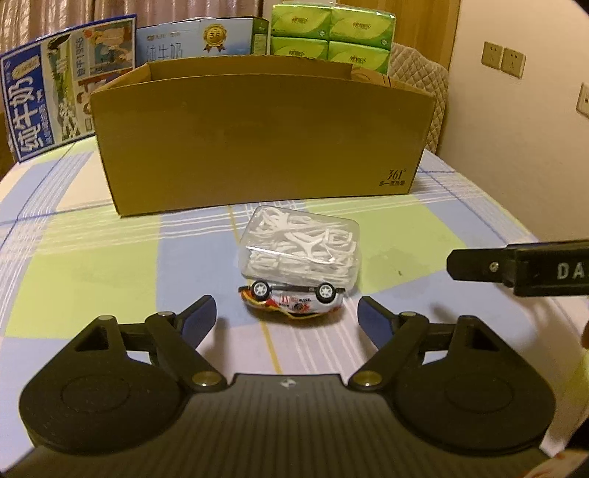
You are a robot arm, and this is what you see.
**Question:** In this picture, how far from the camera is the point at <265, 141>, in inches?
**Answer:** 9.0 inches.

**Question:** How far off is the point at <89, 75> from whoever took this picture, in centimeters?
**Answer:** 32.9 centimeters.

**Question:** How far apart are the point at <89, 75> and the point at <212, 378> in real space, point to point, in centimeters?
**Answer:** 53.1 centimeters.

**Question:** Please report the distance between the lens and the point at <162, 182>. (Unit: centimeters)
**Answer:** 22.9 centimeters.

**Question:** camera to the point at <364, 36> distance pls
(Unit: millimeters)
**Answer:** 436 millimeters.

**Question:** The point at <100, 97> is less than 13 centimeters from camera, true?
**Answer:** No.

